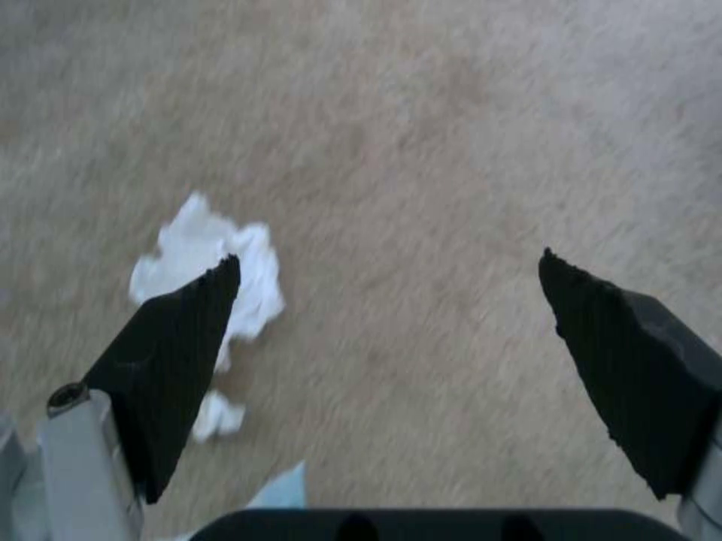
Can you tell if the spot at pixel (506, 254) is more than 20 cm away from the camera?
Yes

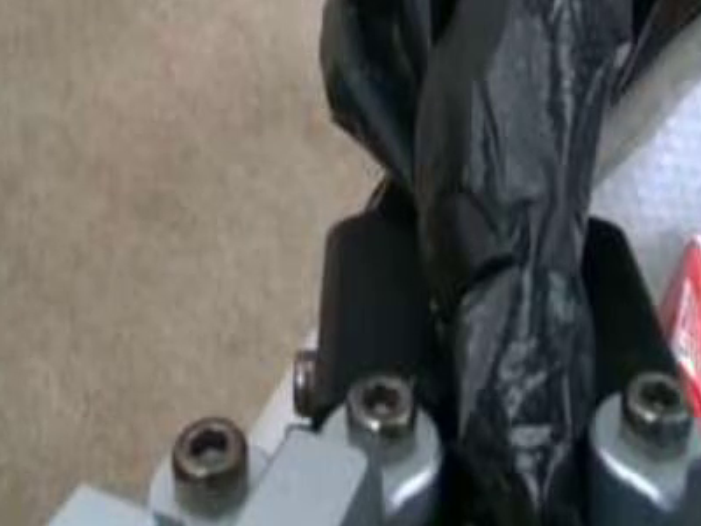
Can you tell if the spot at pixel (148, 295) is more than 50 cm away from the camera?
Yes

